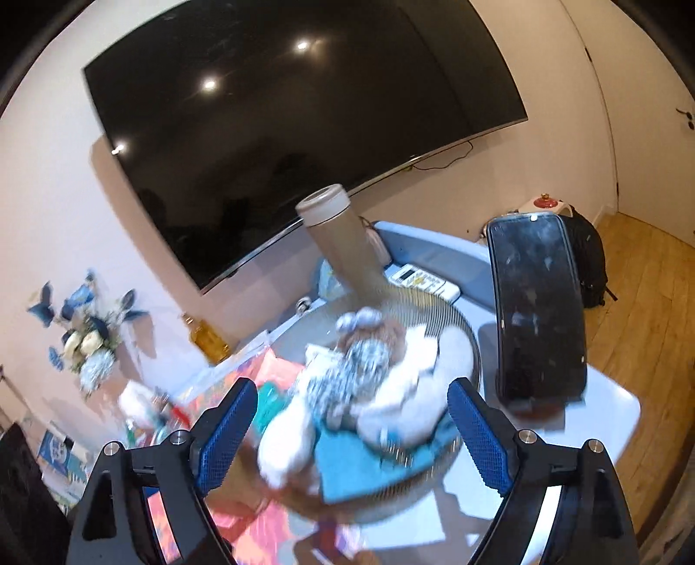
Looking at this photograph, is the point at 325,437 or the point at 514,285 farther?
the point at 325,437

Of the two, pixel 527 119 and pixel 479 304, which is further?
pixel 527 119

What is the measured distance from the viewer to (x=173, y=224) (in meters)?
0.339

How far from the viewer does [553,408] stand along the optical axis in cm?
19.1

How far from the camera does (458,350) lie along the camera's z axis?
0.218 m

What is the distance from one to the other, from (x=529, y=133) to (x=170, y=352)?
4.347 feet

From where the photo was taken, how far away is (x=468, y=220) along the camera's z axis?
701mm

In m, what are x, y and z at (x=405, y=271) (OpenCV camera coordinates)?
(0.094, -0.063, 0.450)

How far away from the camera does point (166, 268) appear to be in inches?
17.18

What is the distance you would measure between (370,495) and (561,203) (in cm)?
108.8

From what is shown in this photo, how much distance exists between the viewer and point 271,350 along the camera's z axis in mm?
348

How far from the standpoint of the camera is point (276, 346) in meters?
0.351

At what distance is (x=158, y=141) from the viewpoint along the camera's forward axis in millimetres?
275

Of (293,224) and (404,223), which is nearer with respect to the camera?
(293,224)

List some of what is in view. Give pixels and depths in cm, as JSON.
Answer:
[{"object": "dark television", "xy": [304, 131], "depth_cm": 36.4}, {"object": "remote", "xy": [423, 280], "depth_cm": 41.0}]

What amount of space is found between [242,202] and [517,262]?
1.254ft

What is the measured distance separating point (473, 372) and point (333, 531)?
0.651 feet

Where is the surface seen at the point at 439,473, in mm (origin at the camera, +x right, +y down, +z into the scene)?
(82, 153, 204)
